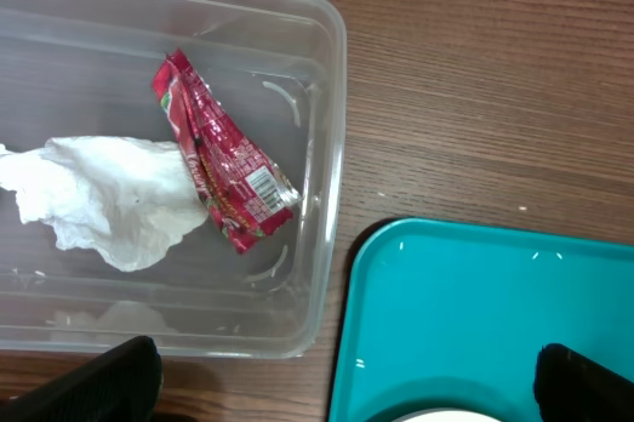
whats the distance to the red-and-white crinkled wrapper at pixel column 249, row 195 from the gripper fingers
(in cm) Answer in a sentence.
The red-and-white crinkled wrapper sits 20.3 centimeters from the gripper's fingertips.
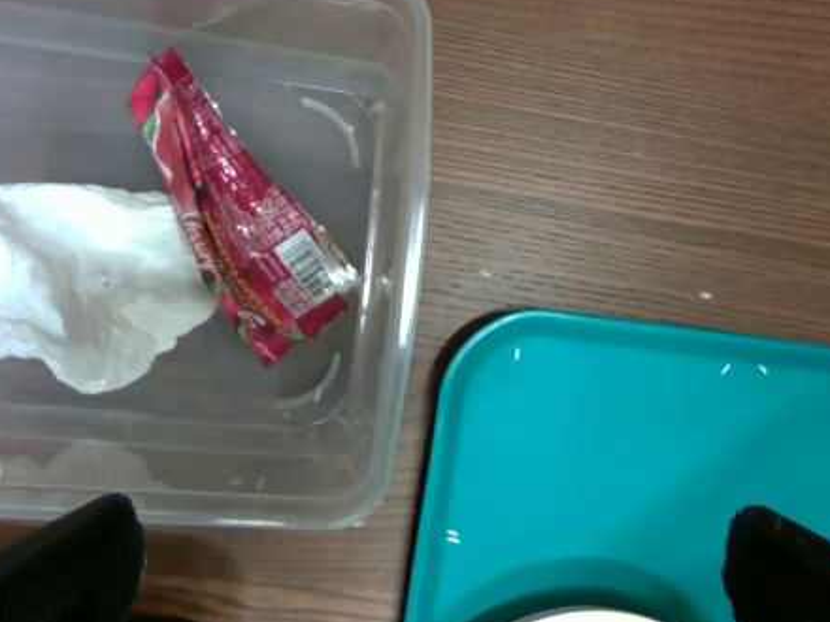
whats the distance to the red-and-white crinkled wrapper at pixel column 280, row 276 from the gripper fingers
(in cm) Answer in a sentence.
The red-and-white crinkled wrapper sits 20.3 centimeters from the gripper's fingertips.
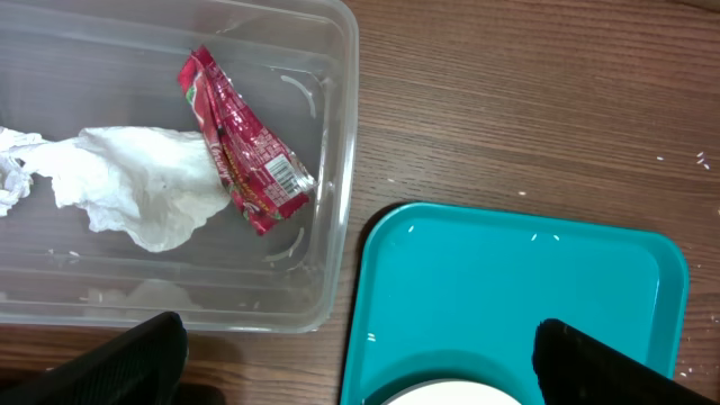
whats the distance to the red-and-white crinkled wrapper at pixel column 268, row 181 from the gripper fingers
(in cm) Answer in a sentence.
The red-and-white crinkled wrapper sits 20.3 centimeters from the gripper's fingertips.
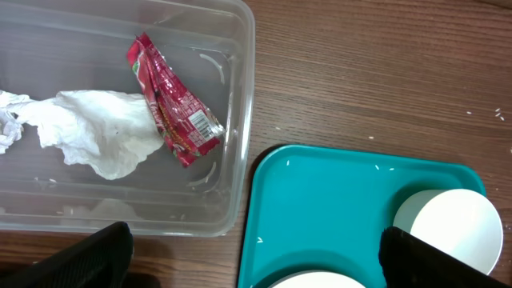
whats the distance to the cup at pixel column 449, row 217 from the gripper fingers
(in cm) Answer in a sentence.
The cup at pixel column 449, row 217 sits 33.9 centimeters from the gripper's fingertips.
